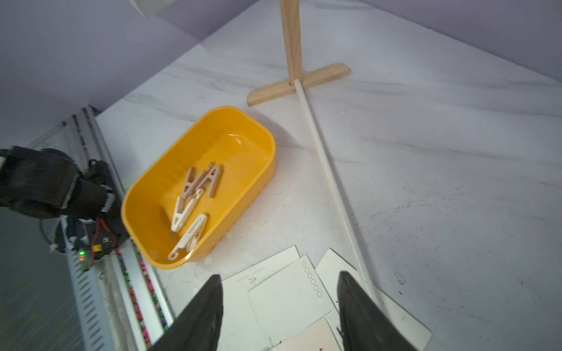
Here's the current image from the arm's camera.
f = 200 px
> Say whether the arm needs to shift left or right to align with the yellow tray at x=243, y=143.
Going by the photo, left.
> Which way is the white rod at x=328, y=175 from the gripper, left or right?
It's right for the white rod at x=328, y=175.
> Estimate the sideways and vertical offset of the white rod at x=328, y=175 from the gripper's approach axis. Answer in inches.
It's 3.3in to the right and 2.6in down.
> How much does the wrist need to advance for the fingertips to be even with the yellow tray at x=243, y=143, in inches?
Approximately 12.2in.
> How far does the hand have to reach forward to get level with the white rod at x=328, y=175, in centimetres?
23.1cm along the approach axis.
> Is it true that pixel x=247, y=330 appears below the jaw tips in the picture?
Yes.
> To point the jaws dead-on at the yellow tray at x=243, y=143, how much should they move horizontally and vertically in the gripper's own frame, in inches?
Go 2.8in to the left and 1.6in down.
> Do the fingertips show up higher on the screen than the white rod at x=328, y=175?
No.
